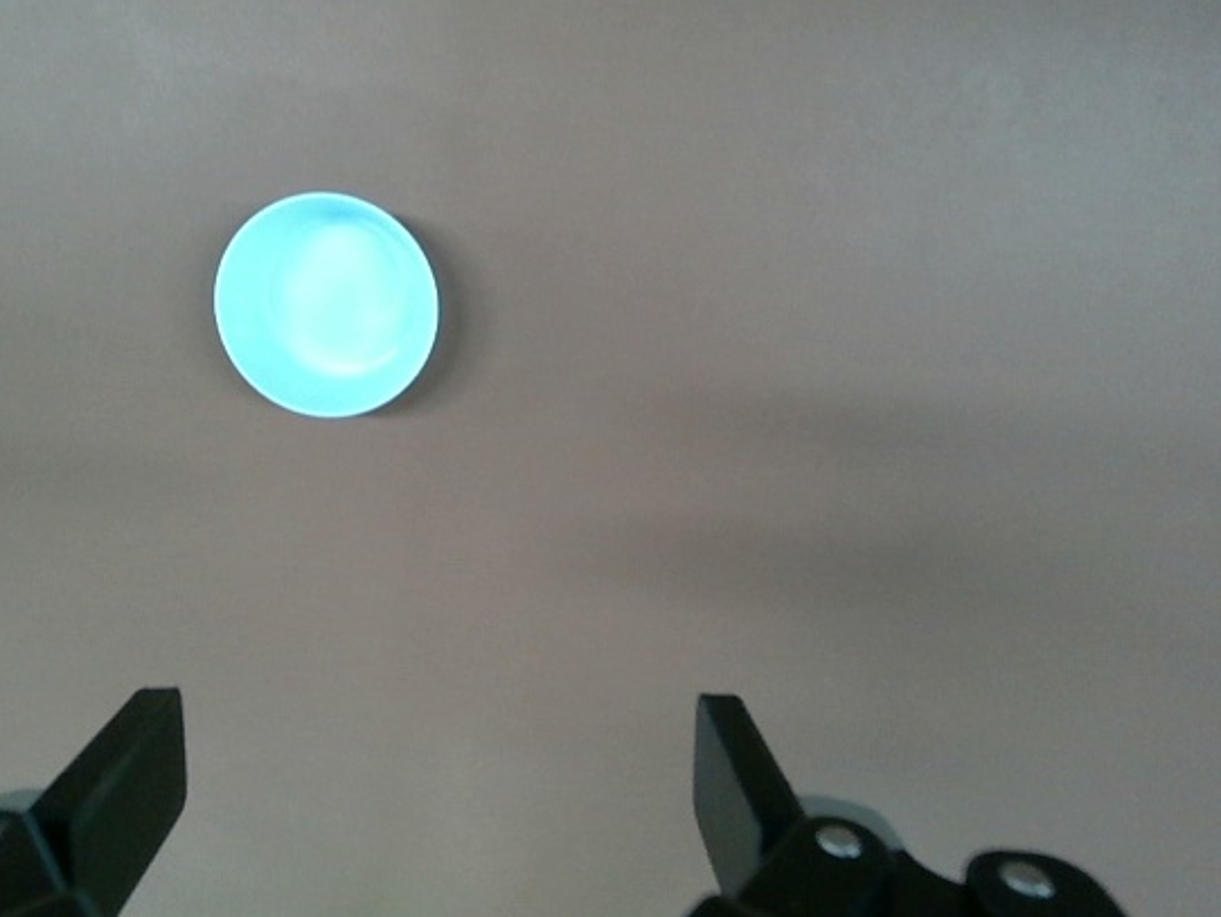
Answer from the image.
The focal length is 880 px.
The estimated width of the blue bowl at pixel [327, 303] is 120 mm.
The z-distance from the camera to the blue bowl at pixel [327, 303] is 503 mm.
